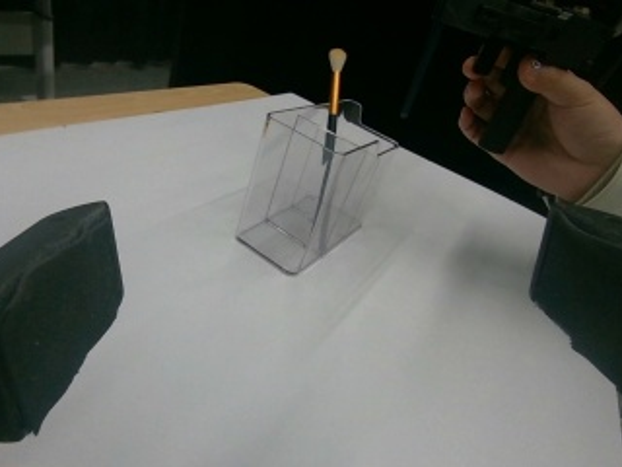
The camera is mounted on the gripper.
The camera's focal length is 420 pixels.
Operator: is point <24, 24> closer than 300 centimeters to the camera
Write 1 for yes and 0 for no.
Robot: 1
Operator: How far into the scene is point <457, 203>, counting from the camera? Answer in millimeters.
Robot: Roughly 535 millimeters from the viewpoint.
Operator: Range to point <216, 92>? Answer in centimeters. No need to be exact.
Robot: Close to 64 centimeters.
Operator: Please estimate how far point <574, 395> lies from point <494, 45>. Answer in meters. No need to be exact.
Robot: Around 0.26 meters, point to point.
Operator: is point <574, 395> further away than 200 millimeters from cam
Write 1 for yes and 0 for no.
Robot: 1
